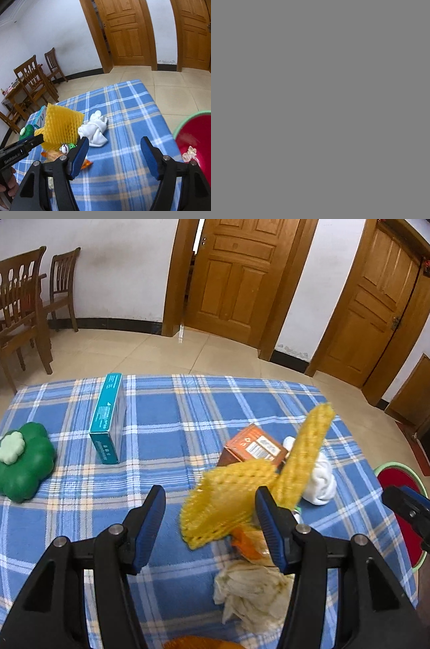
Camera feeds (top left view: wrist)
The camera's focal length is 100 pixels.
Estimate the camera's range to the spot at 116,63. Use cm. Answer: roughly 195.2 cm
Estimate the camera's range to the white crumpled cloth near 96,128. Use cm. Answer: roughly 19.4 cm
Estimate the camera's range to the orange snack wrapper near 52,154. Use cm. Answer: roughly 16.2 cm
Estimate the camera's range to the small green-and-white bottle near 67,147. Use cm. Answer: roughly 17.7 cm
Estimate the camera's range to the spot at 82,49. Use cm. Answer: roughly 163.9 cm
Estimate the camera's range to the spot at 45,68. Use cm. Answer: roughly 219.0 cm
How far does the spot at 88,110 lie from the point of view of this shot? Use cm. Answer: roughly 29.9 cm
